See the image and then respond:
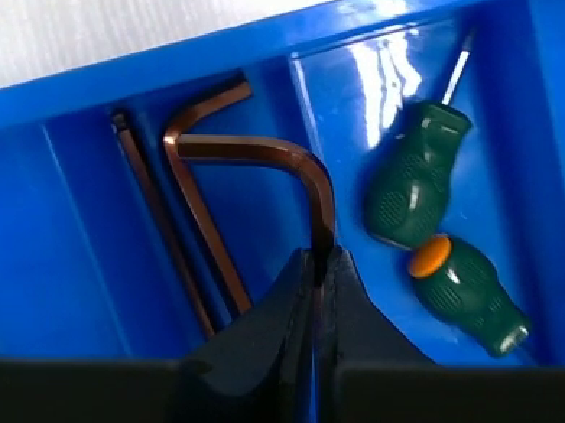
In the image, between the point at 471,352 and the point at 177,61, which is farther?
the point at 471,352

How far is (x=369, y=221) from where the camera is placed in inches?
8.90

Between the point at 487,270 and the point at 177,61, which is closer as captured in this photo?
the point at 177,61

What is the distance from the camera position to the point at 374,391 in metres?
0.032

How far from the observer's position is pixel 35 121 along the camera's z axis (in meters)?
0.169

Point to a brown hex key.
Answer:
(246, 145)

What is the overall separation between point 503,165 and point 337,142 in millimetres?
74

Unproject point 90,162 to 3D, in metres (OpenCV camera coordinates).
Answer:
(-0.071, -0.018, 0.219)

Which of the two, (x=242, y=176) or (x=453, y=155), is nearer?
(x=453, y=155)

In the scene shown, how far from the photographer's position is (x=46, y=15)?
9.48 inches

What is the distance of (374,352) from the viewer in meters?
0.081

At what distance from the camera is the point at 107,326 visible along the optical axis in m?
0.267

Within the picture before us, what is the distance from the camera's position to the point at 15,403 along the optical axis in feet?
0.112

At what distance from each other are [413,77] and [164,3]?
108mm

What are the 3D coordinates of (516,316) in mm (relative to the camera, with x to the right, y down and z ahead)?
(100, 45, 233)

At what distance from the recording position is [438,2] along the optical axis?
0.154 metres

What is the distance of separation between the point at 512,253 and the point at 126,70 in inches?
7.25

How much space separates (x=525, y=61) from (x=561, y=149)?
1.37 inches
